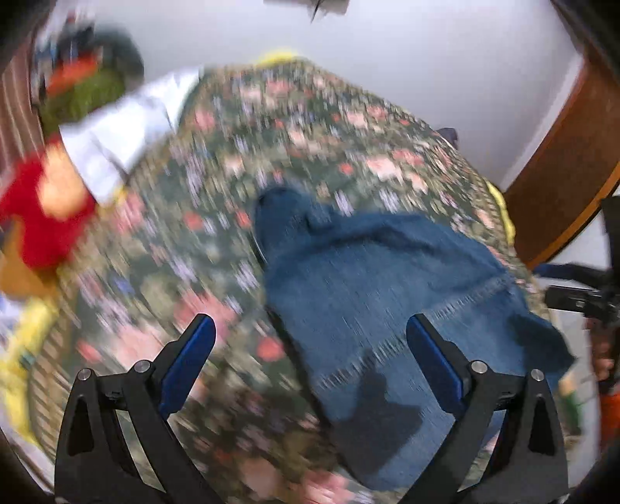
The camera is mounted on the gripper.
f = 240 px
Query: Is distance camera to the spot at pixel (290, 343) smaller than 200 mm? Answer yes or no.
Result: No
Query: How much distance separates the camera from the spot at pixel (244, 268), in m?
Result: Maybe 0.267 m.
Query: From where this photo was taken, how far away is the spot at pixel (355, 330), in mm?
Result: 174 mm.
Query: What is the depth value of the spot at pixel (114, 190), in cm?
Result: Roughly 28.6 cm.
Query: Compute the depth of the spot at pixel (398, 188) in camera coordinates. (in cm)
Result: Looks like 30.1 cm.
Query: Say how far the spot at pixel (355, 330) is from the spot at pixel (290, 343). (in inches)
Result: About 3.8 in.
